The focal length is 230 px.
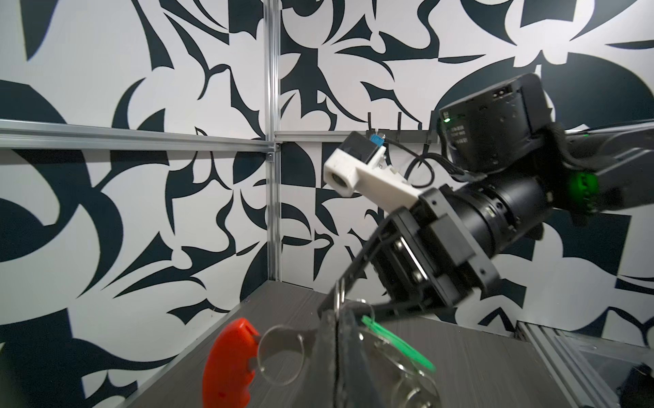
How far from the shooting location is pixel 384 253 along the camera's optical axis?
169 millimetres

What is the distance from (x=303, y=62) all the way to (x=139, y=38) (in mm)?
406

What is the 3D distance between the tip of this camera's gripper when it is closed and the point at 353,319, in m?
0.012

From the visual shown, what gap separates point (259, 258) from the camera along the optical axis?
2.457 ft

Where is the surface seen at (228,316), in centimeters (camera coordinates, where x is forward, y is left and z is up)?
(59.7, 28.0, -29.8)

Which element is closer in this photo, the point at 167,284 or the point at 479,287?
the point at 479,287

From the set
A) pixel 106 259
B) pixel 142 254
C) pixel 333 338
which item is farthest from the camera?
pixel 142 254

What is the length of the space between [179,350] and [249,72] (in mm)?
663

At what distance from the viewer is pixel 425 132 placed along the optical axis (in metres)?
0.583

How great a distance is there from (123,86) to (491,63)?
74.4cm

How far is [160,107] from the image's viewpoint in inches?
16.76

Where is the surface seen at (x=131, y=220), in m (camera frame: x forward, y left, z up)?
(0.401, 0.359, -0.042)

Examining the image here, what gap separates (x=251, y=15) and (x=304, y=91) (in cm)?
22.7

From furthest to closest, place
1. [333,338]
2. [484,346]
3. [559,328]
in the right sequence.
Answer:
[559,328] → [484,346] → [333,338]

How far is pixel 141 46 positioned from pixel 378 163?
46.1cm

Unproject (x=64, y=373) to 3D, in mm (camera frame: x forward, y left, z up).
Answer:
(332, 393, -242)

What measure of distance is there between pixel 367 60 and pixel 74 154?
625mm

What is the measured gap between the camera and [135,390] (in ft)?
1.371

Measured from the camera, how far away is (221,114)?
0.562 m

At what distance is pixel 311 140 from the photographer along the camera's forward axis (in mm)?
696

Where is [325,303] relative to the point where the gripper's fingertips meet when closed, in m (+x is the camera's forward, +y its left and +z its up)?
(0.066, 0.006, -0.020)

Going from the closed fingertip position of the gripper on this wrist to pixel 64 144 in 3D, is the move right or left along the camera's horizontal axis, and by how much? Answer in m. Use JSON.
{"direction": "left", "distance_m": 0.345}

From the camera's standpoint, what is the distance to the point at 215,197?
0.570m

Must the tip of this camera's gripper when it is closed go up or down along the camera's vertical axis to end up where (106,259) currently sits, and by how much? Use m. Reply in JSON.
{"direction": "down", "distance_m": 0.047}

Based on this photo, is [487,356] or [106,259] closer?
[106,259]

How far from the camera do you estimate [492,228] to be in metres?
0.167

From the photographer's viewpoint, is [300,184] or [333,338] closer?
[333,338]
